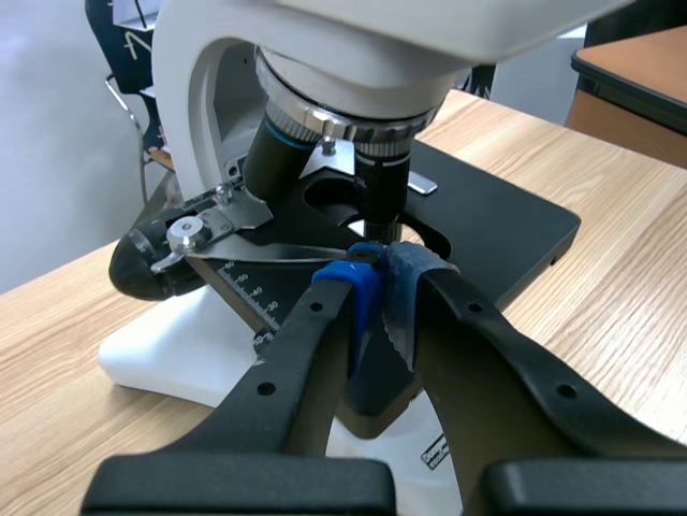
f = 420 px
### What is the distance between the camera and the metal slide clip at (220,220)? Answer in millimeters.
Somewhere near 186 mm.

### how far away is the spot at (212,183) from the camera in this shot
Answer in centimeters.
Roughly 23.4 cm from the viewpoint.

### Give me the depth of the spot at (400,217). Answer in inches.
It's about 7.7 in away.

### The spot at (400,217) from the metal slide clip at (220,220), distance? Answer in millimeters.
Best guess: 81 mm.

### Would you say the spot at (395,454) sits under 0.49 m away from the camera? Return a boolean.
True

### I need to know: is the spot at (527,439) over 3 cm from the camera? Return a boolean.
True

